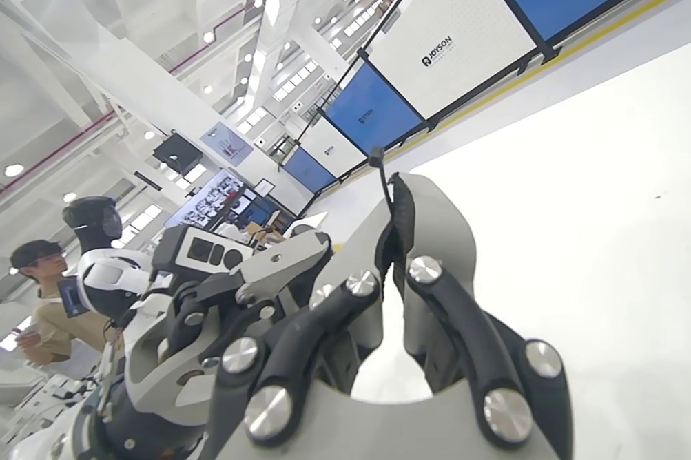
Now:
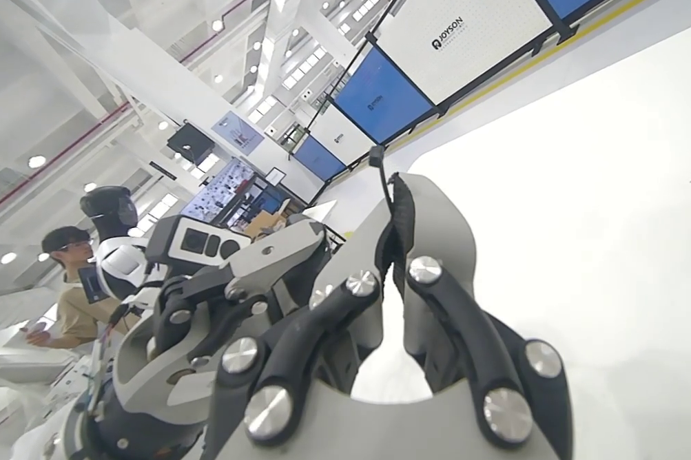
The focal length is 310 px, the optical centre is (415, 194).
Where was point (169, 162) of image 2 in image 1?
[154, 172]
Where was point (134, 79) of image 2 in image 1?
[122, 88]
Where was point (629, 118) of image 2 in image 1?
[608, 138]
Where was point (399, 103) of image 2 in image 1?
[389, 117]
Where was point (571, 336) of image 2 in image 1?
[557, 343]
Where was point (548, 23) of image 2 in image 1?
[533, 44]
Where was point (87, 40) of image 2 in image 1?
[73, 49]
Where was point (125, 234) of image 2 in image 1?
[108, 245]
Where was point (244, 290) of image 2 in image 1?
[253, 295]
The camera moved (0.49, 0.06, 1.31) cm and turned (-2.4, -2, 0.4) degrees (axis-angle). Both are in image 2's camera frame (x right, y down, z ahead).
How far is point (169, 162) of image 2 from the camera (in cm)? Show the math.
Match in image 1: (154, 172)
Lens distortion: small
With the camera's turn undone = (154, 172) rotated by (2.4, 2, -0.4) degrees = (171, 161)
Parallax in x = 171 − 169 = 2 px, too small to triangulate
Depth ≈ 469.2 cm
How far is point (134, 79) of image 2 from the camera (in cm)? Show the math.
Match in image 1: (122, 88)
Lens distortion: small
With the camera's turn undone = (122, 88) rotated by (2.4, 2, -0.4) degrees = (137, 79)
Parallax in x = 137 − 134 = 3 px, too small to triangulate
Depth ≈ 335.7 cm
